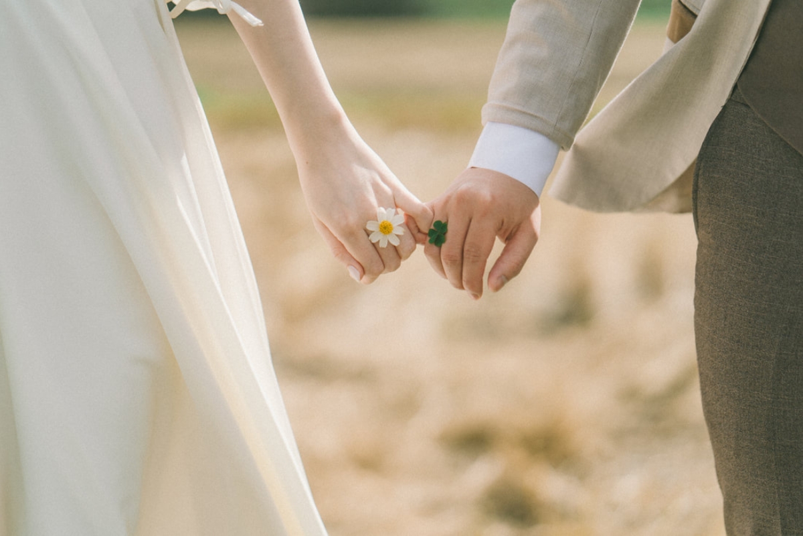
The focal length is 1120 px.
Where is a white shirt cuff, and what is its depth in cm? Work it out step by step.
Pixel: (515, 153)
Edges: (477, 141), (554, 166)
Apparent size = sqrt((554 - 477)^2 + (166 - 141)^2) = 81 px
Physical size: about 7.2 cm
Distance = focal length * physical size / apparent size = 1120 * 7.2 / 81 = 99.6 cm
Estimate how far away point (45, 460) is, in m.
0.76
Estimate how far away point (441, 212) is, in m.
1.03
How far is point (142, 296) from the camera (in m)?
0.80
